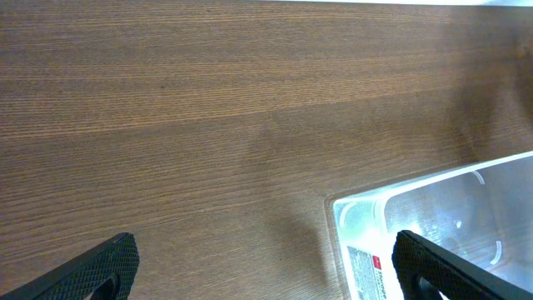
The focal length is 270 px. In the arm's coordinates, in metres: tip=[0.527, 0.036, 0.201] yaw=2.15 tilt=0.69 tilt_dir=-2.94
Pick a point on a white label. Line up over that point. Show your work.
White label: at (365, 262)
Going straight down, the gripper lands at: (208, 214)
Error right in the image ≈ 0.162 m
Error up in the image ≈ -0.047 m
Image right, in the arm's axes = (cos(yaw), sin(yaw)) = (cos(2.15), sin(2.15)) = (-0.547, 0.837)
Image up, in the arm's axes = (-sin(yaw), cos(yaw)) = (-0.837, -0.547)
Move = error right * image right + error up * image up = 0.162 * (-0.547, 0.837) + (-0.047) * (-0.837, -0.547) = (-0.049, 0.161) m
New position = tip + move = (0.527, 0.036) + (-0.049, 0.161) = (0.478, 0.197) m
Length of the move = sqrt((-0.049)^2 + 0.161^2) = 0.168 m
Lined up before moving (within 0.02 m)? 0.168 >= 0.02, so no
